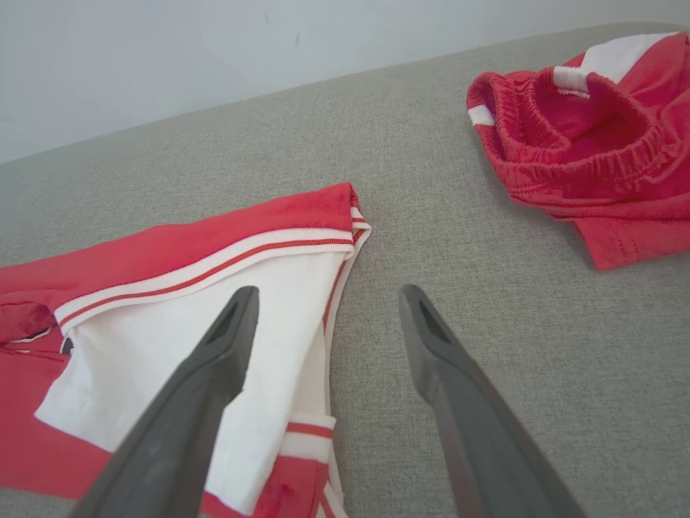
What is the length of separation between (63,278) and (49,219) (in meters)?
0.118

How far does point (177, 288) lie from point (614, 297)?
214 mm

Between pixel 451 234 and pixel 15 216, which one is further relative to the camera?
pixel 15 216

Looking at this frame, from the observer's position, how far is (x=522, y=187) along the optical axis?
179mm

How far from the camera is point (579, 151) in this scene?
18.7 cm

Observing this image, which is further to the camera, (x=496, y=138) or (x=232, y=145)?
(x=232, y=145)

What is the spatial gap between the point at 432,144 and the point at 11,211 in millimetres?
410

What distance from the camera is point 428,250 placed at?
0.647ft

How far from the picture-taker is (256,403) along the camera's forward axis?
0.479 feet

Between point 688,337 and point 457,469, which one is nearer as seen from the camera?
point 457,469

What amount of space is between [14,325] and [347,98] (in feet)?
1.018

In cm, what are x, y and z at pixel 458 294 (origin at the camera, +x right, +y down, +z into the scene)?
(5.8, 1.8, 17.9)

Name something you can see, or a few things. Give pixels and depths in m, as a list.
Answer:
- elastic waistband [599, 137]: 0.189 m

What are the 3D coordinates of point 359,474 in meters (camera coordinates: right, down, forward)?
(0.006, 0.092, 0.150)

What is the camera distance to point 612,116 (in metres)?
0.183

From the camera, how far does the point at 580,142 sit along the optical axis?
0.637ft

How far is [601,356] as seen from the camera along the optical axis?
15.2 cm

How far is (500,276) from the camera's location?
7.10 inches
